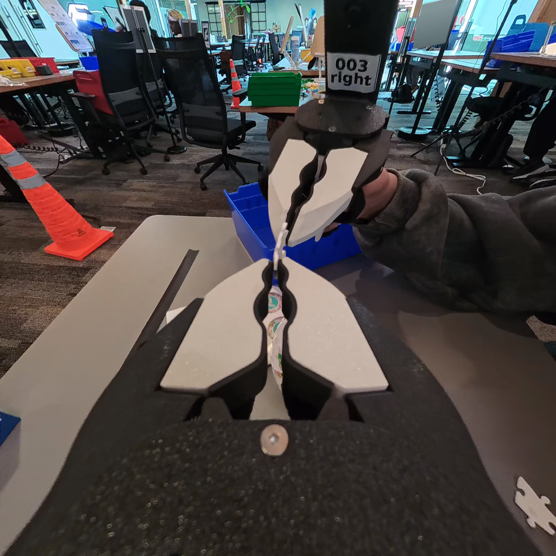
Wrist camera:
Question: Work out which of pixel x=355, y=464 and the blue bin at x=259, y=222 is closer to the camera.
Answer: The nearer one is pixel x=355, y=464.

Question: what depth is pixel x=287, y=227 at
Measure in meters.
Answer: 0.15 m.

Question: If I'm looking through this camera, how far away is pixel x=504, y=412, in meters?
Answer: It's roughly 0.28 m from the lens.

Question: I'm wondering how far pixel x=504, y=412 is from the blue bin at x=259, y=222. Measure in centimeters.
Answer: Best guess: 51 cm.

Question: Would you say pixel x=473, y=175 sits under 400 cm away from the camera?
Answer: Yes.

